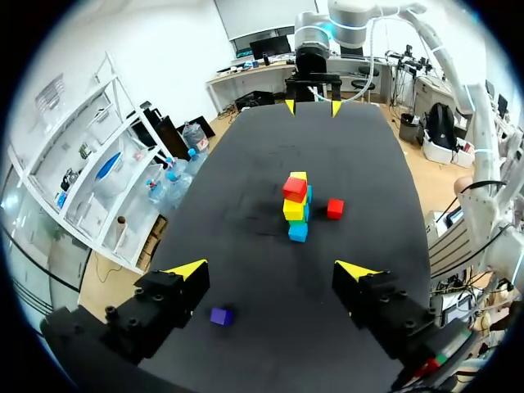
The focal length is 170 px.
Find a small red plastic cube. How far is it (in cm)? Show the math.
Location: (336, 206)
Opposite edges: (334, 219), (336, 199)
Size in pixels = sqrt((336 - 334)**2 + (219 - 199)**2) = 20 px
Real size ~ 4.1 cm
Distance from the camera = focal length * real size / size in pixels = 170 * 4.1 / 20 = 34.8 cm
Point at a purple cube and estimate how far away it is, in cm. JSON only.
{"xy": [221, 315], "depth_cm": 25.3}
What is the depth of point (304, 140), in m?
0.538
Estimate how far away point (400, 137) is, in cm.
145.6
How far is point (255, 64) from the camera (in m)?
1.980
